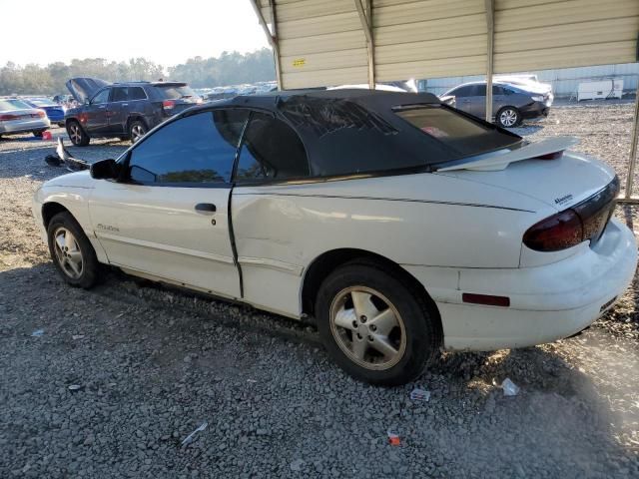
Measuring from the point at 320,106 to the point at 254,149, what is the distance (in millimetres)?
483

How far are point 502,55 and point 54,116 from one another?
2475 cm

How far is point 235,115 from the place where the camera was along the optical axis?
326 cm

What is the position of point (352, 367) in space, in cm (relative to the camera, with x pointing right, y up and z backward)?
(19, -73, -289)

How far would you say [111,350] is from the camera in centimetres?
343

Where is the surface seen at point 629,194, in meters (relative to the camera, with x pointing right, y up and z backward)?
(3.69, 0.54, -6.05)

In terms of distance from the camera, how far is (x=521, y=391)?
2.73 metres

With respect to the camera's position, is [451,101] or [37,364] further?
[451,101]

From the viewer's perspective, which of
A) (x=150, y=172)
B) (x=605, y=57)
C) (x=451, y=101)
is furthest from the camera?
(x=451, y=101)

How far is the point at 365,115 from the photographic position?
2953mm

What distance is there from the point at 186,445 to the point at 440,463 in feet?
3.98

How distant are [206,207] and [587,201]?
213cm

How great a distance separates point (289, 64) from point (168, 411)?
6.11 metres

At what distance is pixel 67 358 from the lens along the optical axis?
11.0 ft

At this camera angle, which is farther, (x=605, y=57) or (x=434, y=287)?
(x=605, y=57)

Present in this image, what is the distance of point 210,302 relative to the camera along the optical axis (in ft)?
13.3

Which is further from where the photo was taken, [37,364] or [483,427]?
[37,364]

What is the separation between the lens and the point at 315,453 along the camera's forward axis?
240 centimetres

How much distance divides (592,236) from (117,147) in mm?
14766

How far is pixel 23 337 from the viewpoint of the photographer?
369 centimetres

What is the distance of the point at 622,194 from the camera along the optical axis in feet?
21.5

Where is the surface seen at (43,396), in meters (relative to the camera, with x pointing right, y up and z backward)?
(-1.59, -0.91, -2.94)

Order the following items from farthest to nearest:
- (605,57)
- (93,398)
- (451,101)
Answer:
(451,101) → (605,57) → (93,398)
